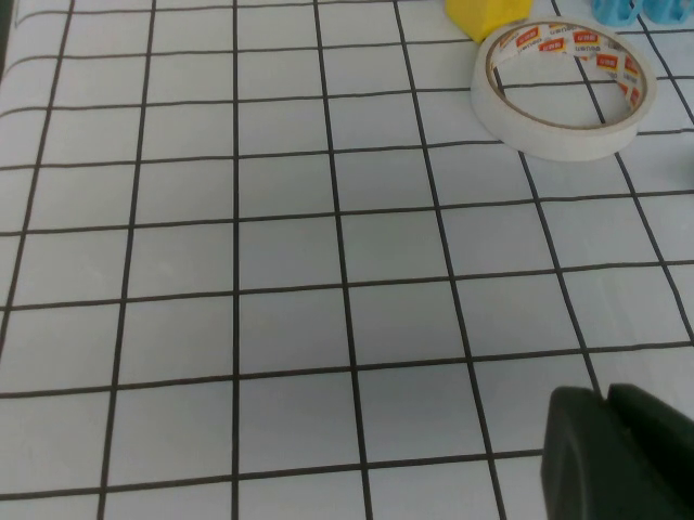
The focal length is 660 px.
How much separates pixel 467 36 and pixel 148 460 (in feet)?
0.98

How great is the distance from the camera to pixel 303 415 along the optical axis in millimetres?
267

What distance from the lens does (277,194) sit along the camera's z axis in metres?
0.33

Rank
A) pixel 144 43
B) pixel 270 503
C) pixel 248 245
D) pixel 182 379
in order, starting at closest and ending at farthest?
pixel 270 503, pixel 182 379, pixel 248 245, pixel 144 43

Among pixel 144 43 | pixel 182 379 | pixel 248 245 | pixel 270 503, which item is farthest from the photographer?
pixel 144 43

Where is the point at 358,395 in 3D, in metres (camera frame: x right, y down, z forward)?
(0.003, 0.053, 0.272)

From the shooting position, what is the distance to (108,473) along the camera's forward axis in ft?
0.83

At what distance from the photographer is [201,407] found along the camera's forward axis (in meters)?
0.27

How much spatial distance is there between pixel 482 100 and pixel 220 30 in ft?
0.54

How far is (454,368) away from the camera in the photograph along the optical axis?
279mm

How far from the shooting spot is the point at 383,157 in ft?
1.13

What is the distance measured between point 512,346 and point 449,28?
0.22m

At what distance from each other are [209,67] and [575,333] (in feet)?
0.81

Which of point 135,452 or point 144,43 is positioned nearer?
point 135,452

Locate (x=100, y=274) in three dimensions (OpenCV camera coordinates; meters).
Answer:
(-0.114, 0.004, 0.302)

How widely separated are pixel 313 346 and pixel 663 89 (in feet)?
0.84

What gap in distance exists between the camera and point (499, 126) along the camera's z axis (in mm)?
348

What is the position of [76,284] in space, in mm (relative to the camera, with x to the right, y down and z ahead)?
(-123, 8, 299)

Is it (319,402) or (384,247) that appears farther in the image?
(384,247)

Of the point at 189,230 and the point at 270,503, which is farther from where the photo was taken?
the point at 189,230

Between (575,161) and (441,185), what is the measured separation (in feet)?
0.24

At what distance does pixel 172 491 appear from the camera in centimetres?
24.9

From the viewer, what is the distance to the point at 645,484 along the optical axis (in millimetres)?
80
